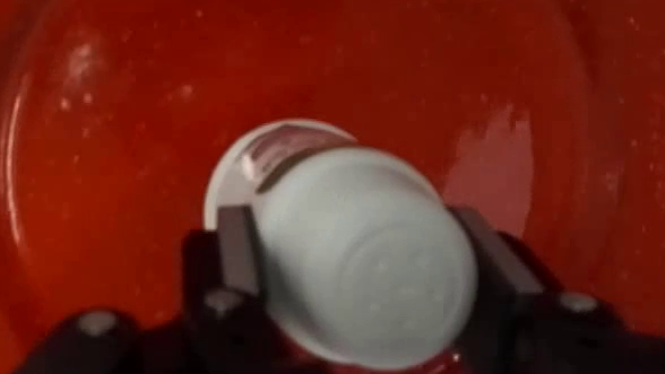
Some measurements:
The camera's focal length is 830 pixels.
range pixel column 250, row 315 to the red plate at column 296, row 9 (cm) = 13.0
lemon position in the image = not in the image
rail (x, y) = rail not found
